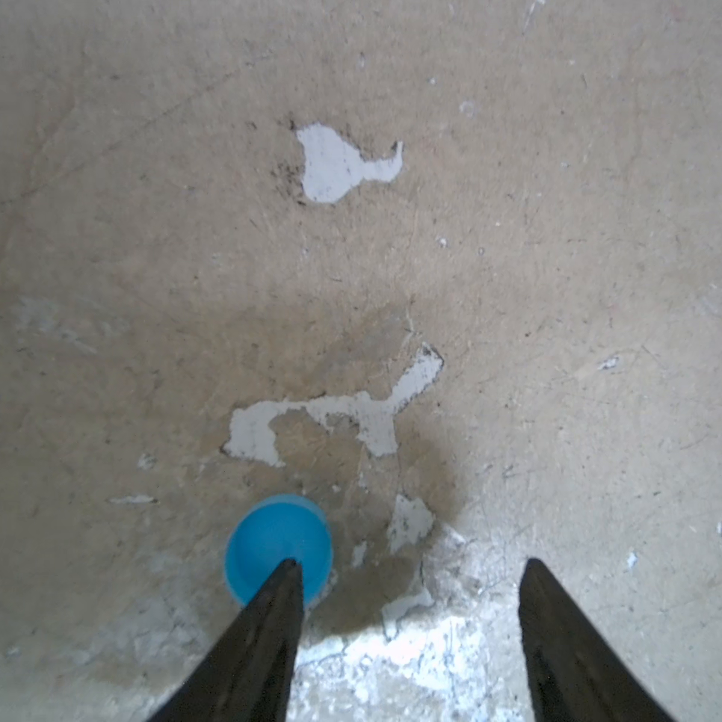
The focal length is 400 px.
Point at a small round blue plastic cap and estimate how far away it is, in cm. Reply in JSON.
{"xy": [276, 549], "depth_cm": 9.9}
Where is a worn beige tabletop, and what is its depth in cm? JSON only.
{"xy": [593, 250], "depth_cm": 13.2}
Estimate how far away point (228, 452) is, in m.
0.107
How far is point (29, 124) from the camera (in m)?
0.100
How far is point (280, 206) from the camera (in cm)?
11.1
